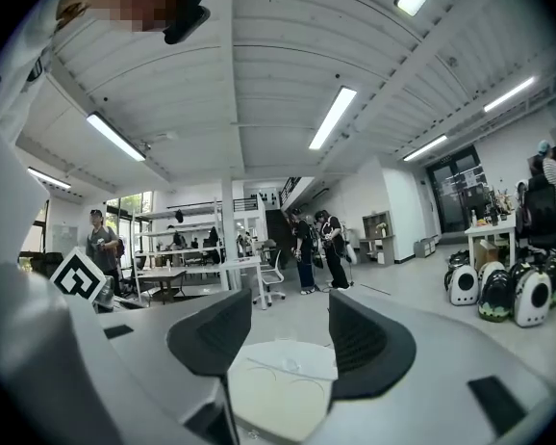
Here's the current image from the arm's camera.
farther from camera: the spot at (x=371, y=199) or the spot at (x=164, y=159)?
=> The spot at (x=371, y=199), by depth.
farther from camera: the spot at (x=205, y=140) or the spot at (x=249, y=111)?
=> The spot at (x=205, y=140), by depth.
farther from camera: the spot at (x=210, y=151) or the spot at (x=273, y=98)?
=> The spot at (x=210, y=151), by depth.
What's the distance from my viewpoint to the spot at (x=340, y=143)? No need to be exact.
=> Roughly 2.5 m from the viewpoint.
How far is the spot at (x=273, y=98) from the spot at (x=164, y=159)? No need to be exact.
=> ~2.4 m
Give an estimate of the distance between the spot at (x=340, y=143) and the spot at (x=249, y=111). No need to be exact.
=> About 1.8 m.
